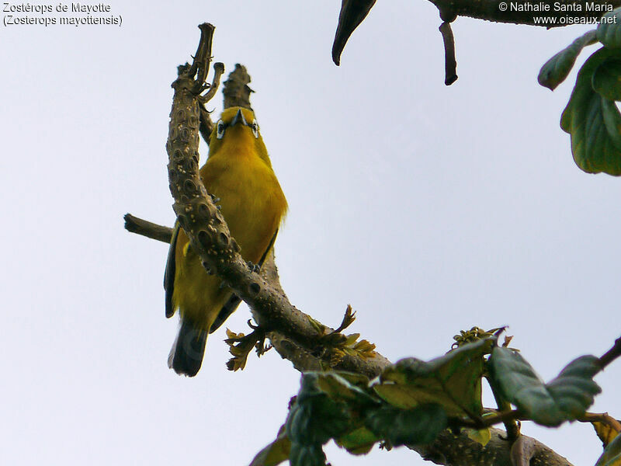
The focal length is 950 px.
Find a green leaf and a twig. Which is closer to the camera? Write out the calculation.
Green leaf: pixel (438, 380), depth ≈ 29.5 cm
Twig: pixel (449, 53), depth ≈ 38.6 cm
Compare the depths: 29.5 < 38.6
Closer: green leaf
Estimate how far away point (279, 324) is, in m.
0.44
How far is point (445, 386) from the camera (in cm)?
29.6
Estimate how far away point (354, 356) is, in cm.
43.6
